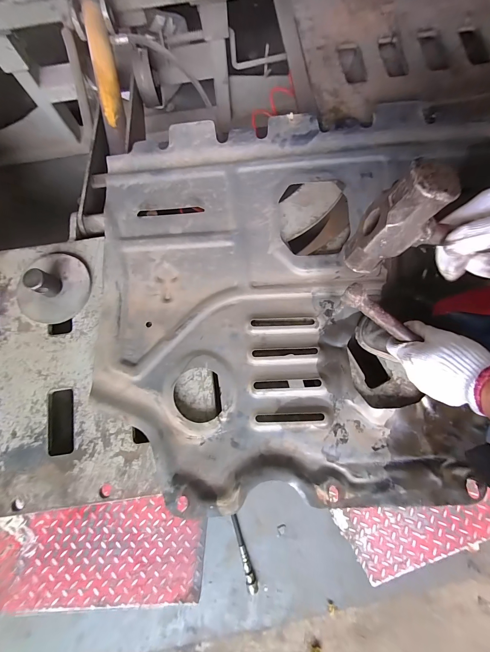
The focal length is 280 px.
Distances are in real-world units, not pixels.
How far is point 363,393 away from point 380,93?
675 millimetres

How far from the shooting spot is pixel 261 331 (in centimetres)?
50.4

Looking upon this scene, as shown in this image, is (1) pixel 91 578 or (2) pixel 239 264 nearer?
(2) pixel 239 264

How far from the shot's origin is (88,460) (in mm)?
481

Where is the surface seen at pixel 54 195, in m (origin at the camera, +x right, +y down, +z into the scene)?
(-0.882, -0.605, 1.276)

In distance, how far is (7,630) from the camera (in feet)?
3.019

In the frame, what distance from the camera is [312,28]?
67.2cm

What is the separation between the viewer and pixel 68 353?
52.0cm

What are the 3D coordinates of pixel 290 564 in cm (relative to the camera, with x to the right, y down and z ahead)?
(15.0, 78.4, 90.5)

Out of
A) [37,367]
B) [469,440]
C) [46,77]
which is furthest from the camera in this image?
[46,77]

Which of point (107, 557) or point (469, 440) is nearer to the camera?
point (469, 440)

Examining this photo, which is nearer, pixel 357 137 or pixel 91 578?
pixel 357 137

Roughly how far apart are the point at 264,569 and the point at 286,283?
96.1 cm

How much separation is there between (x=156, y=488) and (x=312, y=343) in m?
0.369

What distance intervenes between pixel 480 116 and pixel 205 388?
2.751 ft

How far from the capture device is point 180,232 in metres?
0.545

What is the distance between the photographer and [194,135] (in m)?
0.568

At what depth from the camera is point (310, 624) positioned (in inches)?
34.53

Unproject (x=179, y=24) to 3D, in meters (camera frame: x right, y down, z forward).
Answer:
(-0.281, -1.308, 1.189)

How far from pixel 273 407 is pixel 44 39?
1.311 metres

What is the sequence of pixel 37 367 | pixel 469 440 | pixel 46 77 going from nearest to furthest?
1. pixel 469 440
2. pixel 37 367
3. pixel 46 77

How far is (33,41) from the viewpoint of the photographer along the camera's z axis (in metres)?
0.881

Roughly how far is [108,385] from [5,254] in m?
0.372
